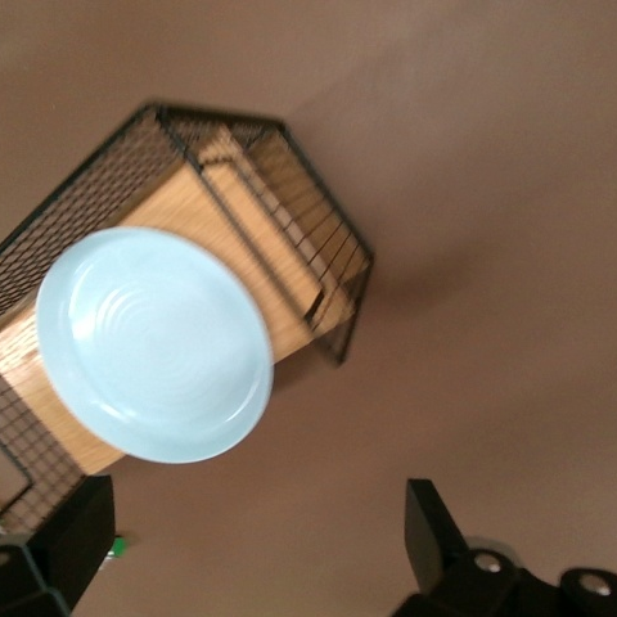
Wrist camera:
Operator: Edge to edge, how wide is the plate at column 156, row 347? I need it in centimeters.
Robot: I'd say 17.7 cm.
